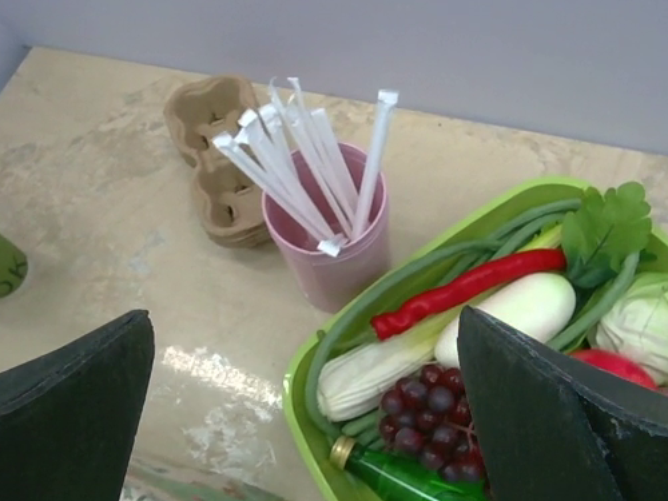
Q: farther from camera: pixel (18, 202) or pixel (667, 336)?
A: pixel (18, 202)
Q: Please report the distance between the lens and pixel (233, 152). I need it in cm. A rough figure will do.
A: 41 cm
Q: Looking at this photo, what's the depth of pixel (214, 163), in cm? A rough figure will do.
A: 57 cm
Q: What's the distance from my viewpoint to pixel (20, 342), in cm? A rough figure will do.
A: 58 cm
Q: Please verify whether the lens is less than 100 cm from pixel (146, 134). Yes or no?
A: yes
Q: Depth to pixel (631, 247), please. I need it in cm. A rough figure will do.
A: 44 cm
Q: Distance, pixel (18, 202) to pixel (667, 336), in cm? A rough figure will do.
A: 72 cm
Q: need distance pixel (214, 163) to pixel (20, 342)
I need it in cm. A rough figure will do.
A: 30 cm
